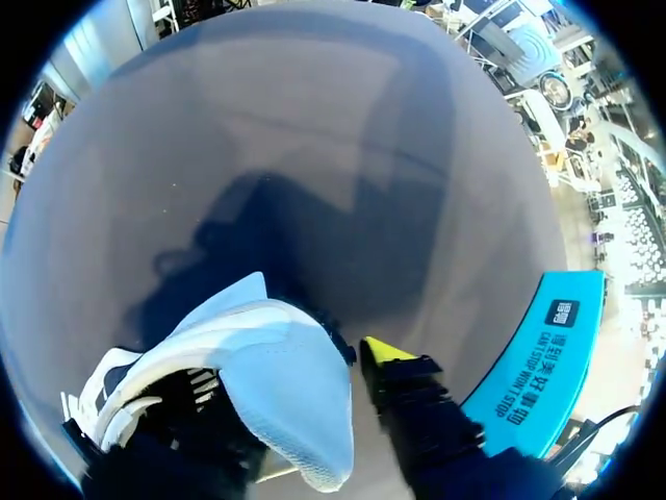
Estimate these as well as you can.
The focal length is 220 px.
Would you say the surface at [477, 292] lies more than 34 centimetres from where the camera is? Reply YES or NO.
NO
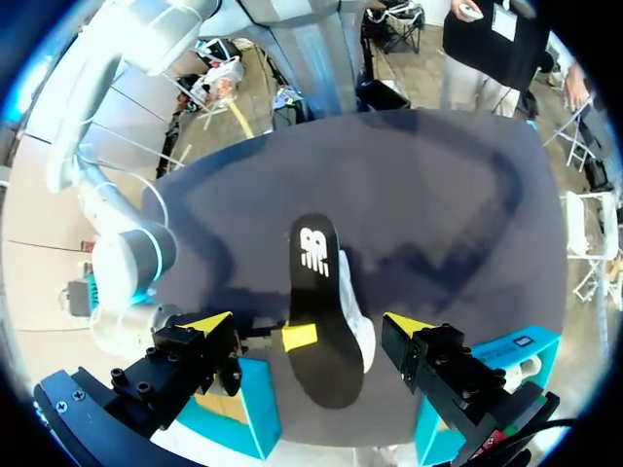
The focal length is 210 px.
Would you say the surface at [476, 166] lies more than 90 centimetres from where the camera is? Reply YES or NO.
NO
